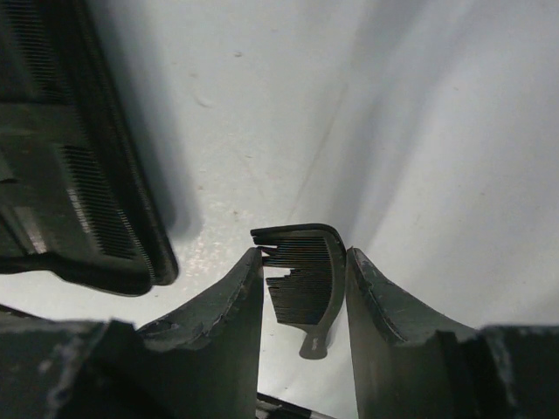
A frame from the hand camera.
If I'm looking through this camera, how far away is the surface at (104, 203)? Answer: Approx. 21 cm
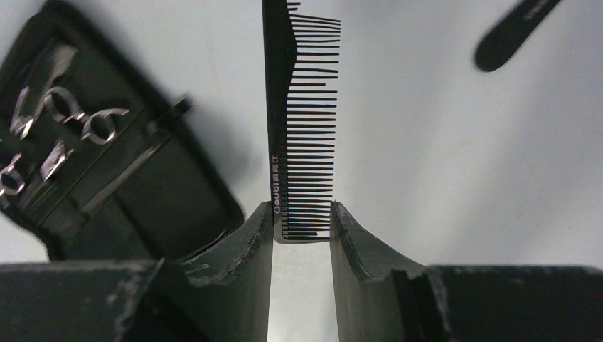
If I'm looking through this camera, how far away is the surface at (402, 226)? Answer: Approx. 25 cm
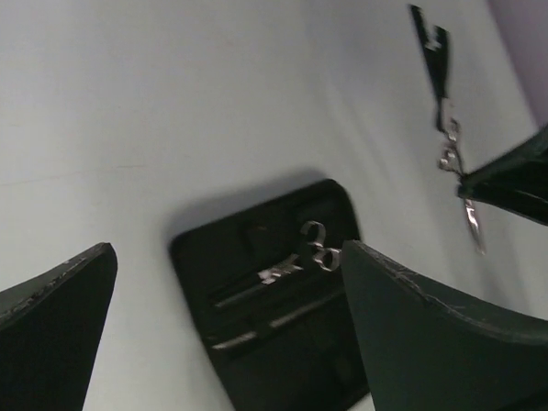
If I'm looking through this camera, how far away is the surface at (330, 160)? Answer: Approx. 48 cm
